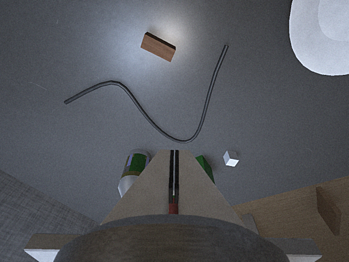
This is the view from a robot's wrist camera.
Work out whether the bottle near x=133, y=168 or the block near x=158, y=46 is the more distant one. Tell me briefly.
Answer: The bottle is further.
Work out how far pixel x=327, y=17 is from the camera's viewpoint. No need to be exact. Tell me briefly.
Answer: 9 in.
Quick one: depth of pixel x=126, y=110? No need to be exact. Tell me briefly.
Answer: Estimated at 12 in.
Which object has the greater depth, pixel x=267, y=82 or pixel x=65, y=216? Tell me briefly.
Answer: That would be pixel x=65, y=216.
